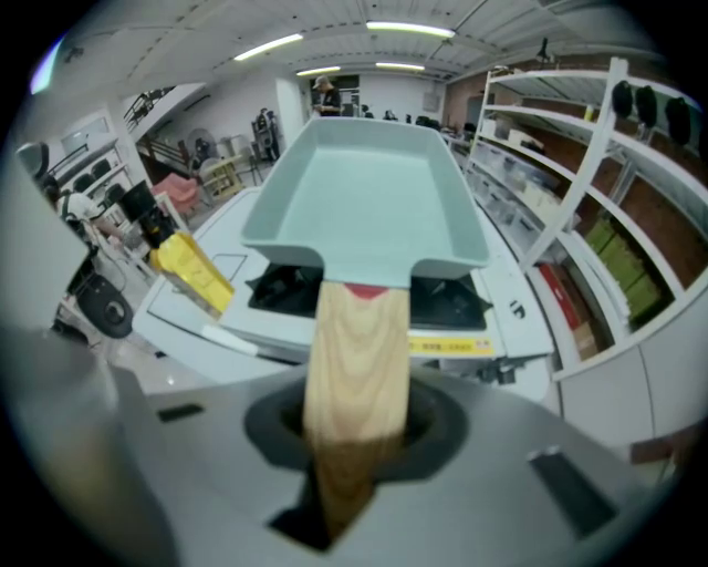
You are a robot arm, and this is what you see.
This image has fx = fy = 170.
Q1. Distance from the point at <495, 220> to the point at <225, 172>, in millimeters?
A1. around 4122mm

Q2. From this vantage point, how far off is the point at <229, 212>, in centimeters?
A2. around 43.0cm

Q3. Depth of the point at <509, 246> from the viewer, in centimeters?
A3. around 146.9cm

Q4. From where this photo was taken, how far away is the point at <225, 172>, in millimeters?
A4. around 2141mm

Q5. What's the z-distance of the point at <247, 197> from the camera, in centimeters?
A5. around 48.6cm

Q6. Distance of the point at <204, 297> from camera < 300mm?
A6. yes

